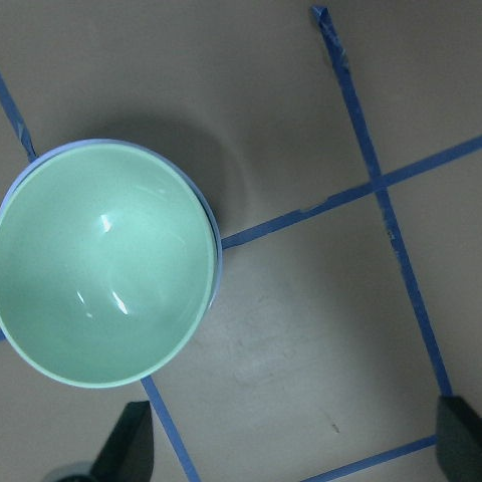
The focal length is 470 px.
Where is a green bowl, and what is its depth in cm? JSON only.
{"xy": [105, 250], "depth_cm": 36.9}
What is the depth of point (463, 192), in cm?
37.1
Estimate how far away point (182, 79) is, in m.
0.350
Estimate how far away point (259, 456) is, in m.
0.424
